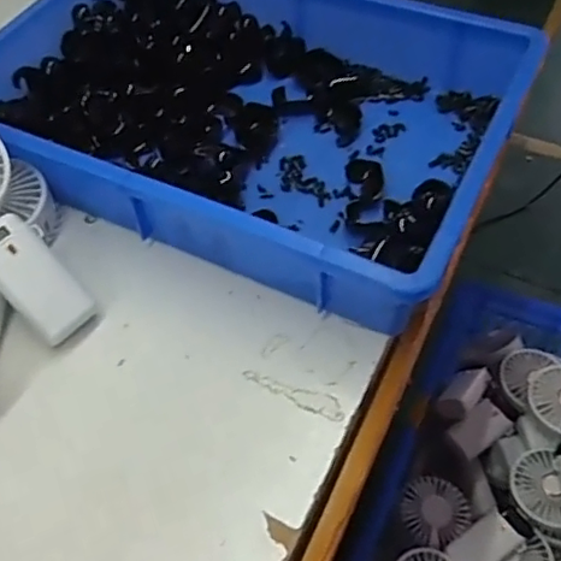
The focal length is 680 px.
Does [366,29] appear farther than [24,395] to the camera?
Yes

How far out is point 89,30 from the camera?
643 millimetres

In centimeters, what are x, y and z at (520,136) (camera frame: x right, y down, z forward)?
(59.8, -36.0, 171.1)

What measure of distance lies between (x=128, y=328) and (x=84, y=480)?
0.111m

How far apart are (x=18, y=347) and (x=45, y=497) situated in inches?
4.28

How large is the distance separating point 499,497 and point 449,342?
19.6 centimetres

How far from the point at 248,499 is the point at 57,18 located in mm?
483

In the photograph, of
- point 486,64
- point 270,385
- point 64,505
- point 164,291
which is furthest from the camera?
point 486,64

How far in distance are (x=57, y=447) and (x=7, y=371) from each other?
69mm

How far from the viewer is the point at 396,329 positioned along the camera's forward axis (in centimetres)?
46.3

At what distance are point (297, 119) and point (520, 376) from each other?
0.500 meters

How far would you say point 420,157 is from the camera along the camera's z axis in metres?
0.570

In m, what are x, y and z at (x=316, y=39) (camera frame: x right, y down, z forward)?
(0.034, -0.233, 0.647)

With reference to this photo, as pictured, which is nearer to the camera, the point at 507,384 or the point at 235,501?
the point at 235,501

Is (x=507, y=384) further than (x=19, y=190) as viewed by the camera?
Yes

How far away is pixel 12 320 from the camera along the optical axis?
18.62 inches

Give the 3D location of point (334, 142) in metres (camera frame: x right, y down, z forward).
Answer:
(0.046, -0.118, 0.579)

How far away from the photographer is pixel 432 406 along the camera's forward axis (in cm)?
86.6

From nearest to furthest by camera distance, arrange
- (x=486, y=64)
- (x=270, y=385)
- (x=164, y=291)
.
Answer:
(x=270, y=385) < (x=164, y=291) < (x=486, y=64)

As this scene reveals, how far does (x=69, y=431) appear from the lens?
42.9 centimetres

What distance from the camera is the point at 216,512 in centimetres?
40.3

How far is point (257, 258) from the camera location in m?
0.464

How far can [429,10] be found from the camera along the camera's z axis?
0.581 meters
